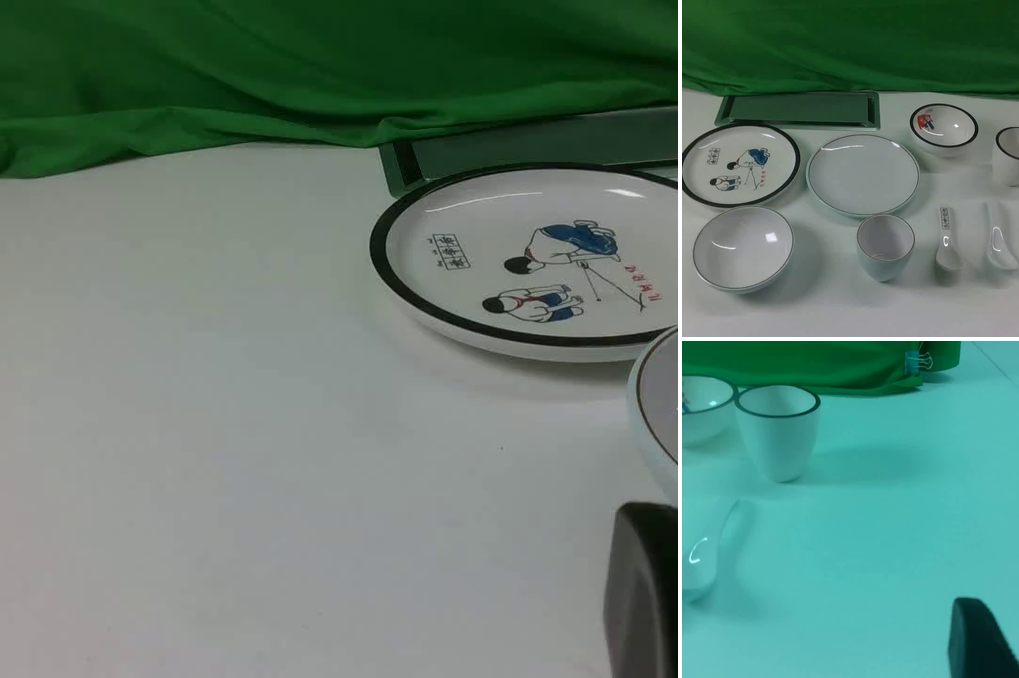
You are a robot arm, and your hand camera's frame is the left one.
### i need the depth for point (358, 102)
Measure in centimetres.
Approx. 61.8 centimetres

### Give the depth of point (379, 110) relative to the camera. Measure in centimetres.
Approx. 61.7 centimetres

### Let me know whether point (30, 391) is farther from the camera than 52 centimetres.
No

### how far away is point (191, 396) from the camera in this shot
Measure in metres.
Approx. 0.384 metres

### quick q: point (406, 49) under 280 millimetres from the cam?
No

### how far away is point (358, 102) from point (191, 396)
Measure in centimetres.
Approx. 31.6 centimetres

